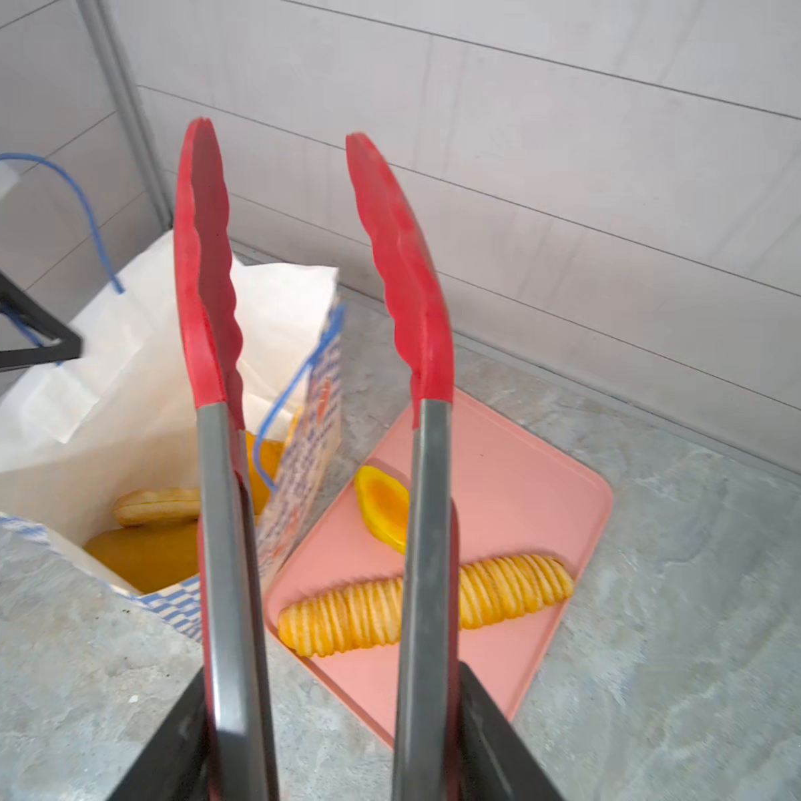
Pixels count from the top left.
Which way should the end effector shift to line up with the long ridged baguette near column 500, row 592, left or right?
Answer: right
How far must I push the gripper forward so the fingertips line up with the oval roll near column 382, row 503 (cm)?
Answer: 35.8
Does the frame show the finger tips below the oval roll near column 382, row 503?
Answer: yes
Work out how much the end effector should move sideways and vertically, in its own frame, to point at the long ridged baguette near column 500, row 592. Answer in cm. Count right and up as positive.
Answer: 17.3, -27.1
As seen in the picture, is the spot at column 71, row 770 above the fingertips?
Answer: no
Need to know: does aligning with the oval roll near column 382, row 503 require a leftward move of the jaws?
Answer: no
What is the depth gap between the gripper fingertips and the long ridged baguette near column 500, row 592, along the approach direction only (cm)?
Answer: 29.0
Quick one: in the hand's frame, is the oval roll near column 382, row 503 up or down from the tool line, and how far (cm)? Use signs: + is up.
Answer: -21.5
